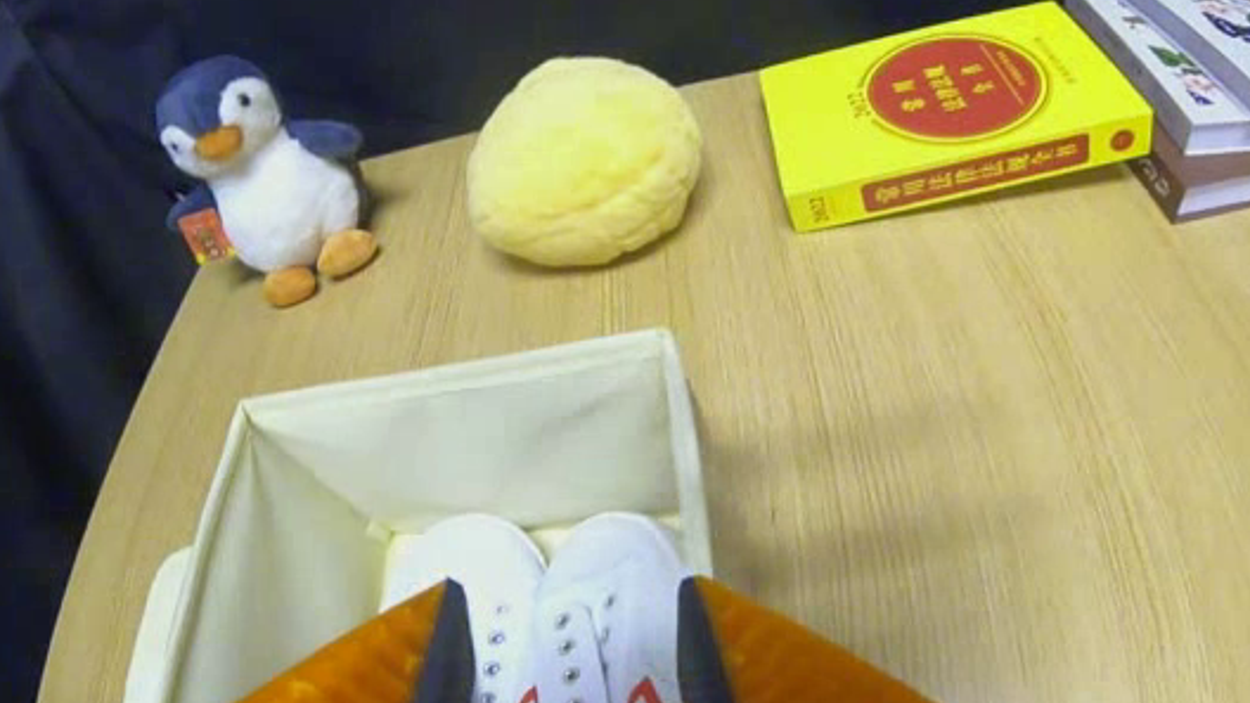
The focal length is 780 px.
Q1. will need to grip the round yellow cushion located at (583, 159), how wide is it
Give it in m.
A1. Probably around 0.155 metres.

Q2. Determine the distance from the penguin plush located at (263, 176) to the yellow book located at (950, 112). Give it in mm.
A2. About 508 millimetres.

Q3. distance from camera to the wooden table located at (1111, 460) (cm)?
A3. The camera is 31.8 centimetres from the wooden table located at (1111, 460).

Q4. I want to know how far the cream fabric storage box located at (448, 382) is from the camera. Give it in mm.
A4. It's roughly 294 millimetres from the lens.

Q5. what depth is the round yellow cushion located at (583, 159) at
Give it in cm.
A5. About 48.4 centimetres.

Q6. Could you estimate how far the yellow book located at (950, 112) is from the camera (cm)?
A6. Roughly 47.5 centimetres.

